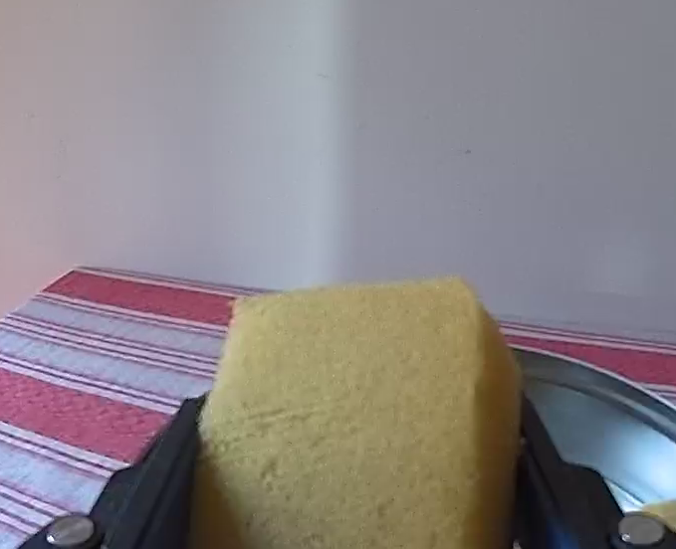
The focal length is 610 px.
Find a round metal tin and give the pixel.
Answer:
[661, 425]

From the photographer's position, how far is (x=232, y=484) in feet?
0.32

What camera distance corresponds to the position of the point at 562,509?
0.270ft

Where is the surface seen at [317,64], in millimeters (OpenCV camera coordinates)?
(-18, -174, 490)

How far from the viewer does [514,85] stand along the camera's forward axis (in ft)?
1.46

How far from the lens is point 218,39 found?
0.51 metres

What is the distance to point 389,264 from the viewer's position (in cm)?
53.7

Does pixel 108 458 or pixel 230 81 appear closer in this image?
pixel 108 458

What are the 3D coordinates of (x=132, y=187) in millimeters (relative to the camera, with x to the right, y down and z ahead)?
(-207, -86, 593)

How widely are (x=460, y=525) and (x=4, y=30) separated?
2.277 ft

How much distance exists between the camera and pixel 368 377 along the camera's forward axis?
105 mm

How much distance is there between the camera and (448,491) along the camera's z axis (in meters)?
0.09

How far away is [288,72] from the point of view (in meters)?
0.50

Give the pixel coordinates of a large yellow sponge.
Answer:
(362,474)

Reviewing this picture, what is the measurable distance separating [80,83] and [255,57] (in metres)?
0.20

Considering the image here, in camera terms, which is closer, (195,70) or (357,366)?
(357,366)

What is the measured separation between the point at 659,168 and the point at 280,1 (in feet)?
1.11
